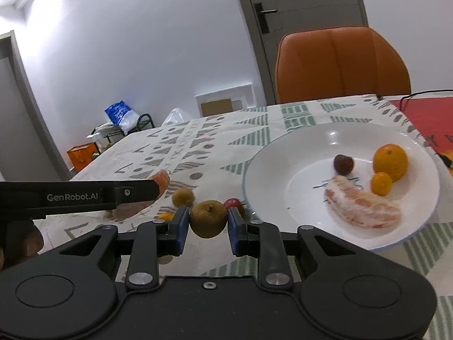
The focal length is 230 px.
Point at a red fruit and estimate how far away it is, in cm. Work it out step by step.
Pixel: (231, 200)
Edges: (226, 200), (244, 210)
Apparent size = sqrt((244 - 226)**2 + (210 - 200)**2) = 21 px
True size ~ 2.1 cm
Depth = focal length * true size / apparent size = 230 * 2.1 / 21 = 23.0 cm
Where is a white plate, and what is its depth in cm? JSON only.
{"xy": [281, 178], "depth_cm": 25.6}
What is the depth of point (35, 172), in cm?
215.0
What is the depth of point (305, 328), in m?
0.037
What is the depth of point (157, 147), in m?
0.491
